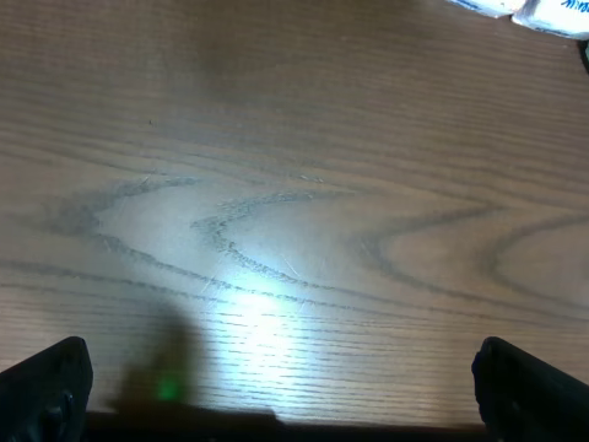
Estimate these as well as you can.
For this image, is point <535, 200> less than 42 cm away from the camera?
yes
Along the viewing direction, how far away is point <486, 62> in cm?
26.5
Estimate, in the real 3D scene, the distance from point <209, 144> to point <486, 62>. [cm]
18.9
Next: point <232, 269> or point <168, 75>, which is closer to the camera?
point <168, 75>
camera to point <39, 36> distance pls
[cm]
22.1
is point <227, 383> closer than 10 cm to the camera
no
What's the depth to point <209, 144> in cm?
25.2
